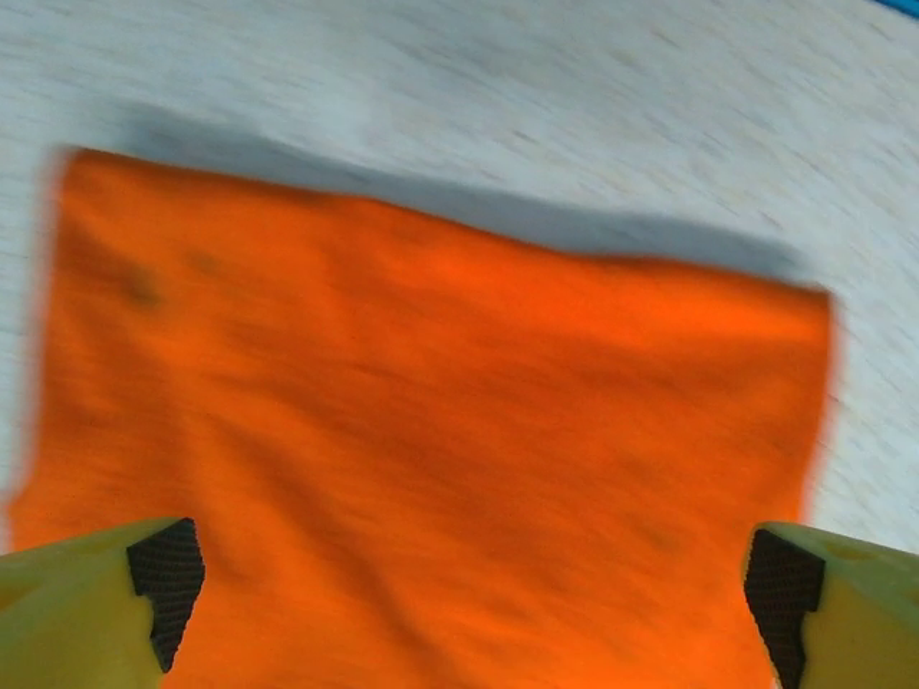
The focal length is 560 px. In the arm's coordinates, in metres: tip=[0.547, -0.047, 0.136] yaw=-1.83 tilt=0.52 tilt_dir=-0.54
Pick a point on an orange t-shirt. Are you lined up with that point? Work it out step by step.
Orange t-shirt: pixel (431, 431)
Where the gripper would land: (421, 446)
Gap right in the picture ≈ 0.004 m
Gap up in the picture ≈ 0.005 m
Picture right, in the arm's axes = (cos(yaw), sin(yaw)) = (cos(-1.83), sin(-1.83)) = (-0.256, -0.967)
Picture up, in the arm's axes = (-sin(yaw), cos(yaw)) = (0.967, -0.256)
Move = gap right × picture right + gap up × picture up = 0.004 × (-0.256, -0.967) + 0.005 × (0.967, -0.256) = (0.004, -0.005) m
New position = tip + move = (0.547, -0.047) + (0.004, -0.005) = (0.551, -0.052) m
Distance to move = √(0.004² + (-0.005)²) = 0.006 m
Lined up (within 0.02 m)? 0.006 < 0.02, so yes
